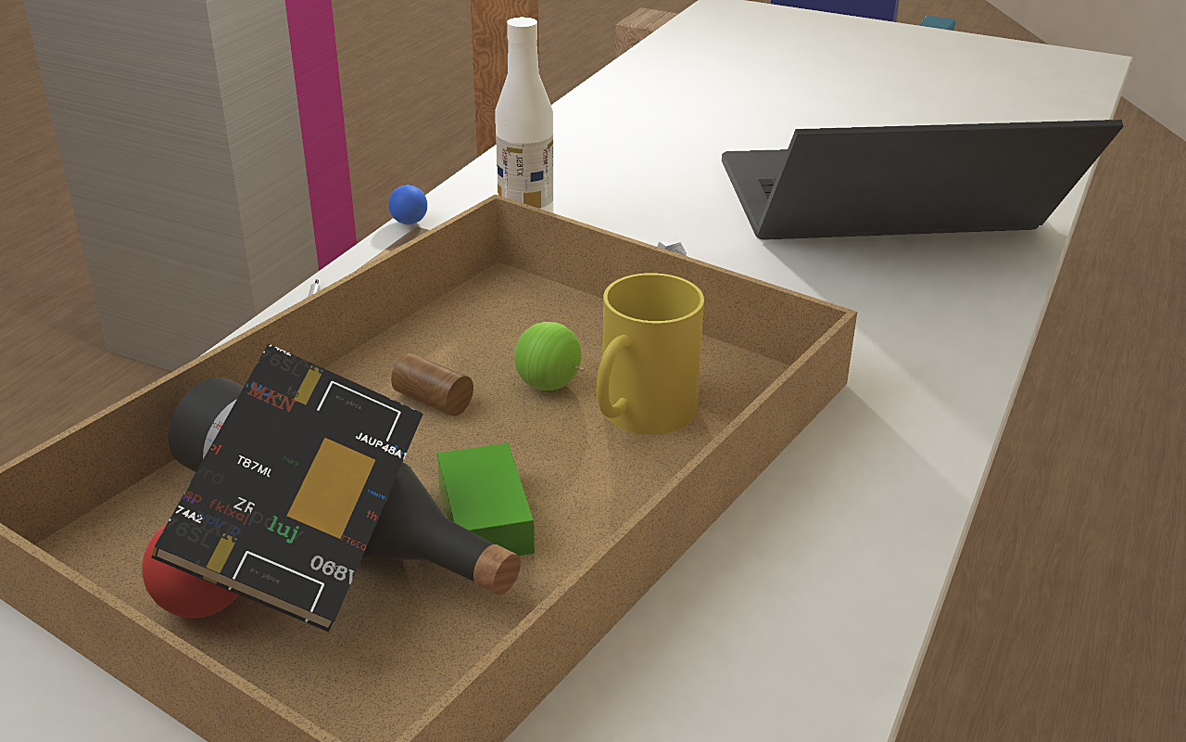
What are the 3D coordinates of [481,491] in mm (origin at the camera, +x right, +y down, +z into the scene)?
(-83, 89, 927)

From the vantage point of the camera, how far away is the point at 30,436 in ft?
7.825

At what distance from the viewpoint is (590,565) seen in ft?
2.627

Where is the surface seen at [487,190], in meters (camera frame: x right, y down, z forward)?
(-0.122, -0.210, 1.450)

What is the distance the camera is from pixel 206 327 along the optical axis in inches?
96.59

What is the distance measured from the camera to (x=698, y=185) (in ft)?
4.820

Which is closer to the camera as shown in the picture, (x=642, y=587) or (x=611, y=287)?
(x=642, y=587)

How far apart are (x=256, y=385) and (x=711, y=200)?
715 millimetres

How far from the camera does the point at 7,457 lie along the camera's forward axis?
2328mm

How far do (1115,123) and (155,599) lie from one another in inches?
37.52

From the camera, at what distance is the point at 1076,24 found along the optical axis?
4.193 meters

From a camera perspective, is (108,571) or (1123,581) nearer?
(108,571)

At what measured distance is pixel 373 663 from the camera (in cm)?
82.4

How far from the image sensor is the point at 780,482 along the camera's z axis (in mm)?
997

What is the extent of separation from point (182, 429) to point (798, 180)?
2.097ft

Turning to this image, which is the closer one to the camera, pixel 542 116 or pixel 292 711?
pixel 292 711

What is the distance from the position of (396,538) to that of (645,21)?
1696 mm
